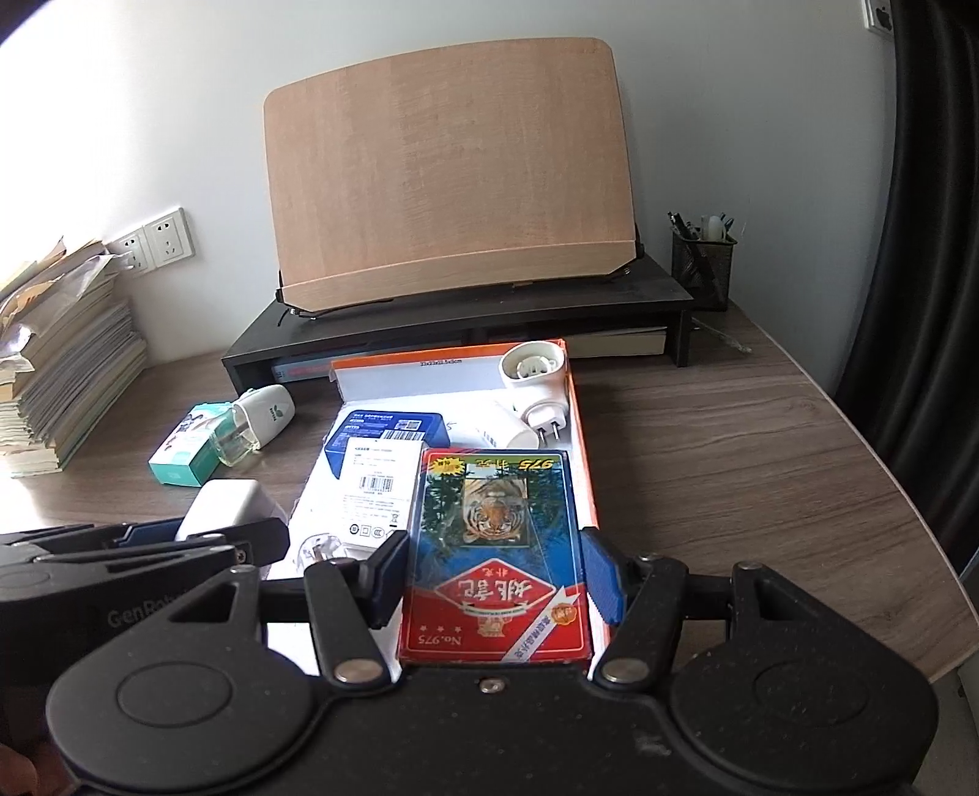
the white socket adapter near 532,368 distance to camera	39.6cm.
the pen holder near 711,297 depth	54.2cm.
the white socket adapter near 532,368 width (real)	4.6cm.
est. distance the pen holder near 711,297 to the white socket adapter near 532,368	32.2cm.
